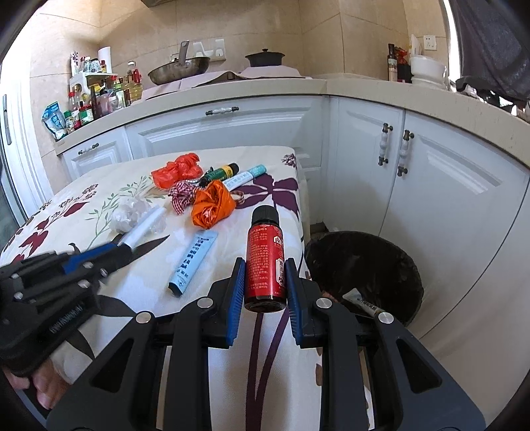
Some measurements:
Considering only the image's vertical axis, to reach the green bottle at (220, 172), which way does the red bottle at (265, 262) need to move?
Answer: up
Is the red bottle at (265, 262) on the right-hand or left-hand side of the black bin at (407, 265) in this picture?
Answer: left
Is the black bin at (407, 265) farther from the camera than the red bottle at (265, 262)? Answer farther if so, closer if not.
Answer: farther
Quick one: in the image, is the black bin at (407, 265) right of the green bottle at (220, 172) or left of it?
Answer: right
